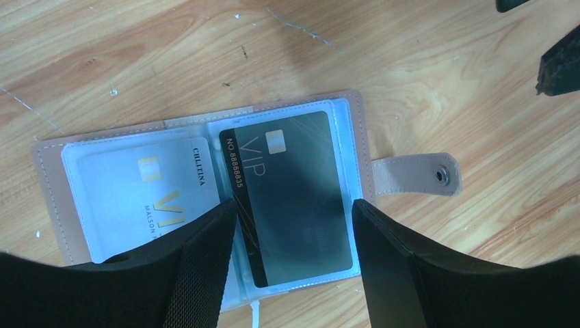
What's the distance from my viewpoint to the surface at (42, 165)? 13.5 centimeters or so.
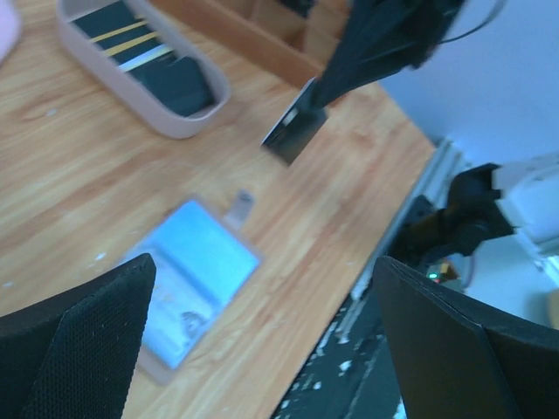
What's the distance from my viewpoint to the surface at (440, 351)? 9.3 centimeters or so.
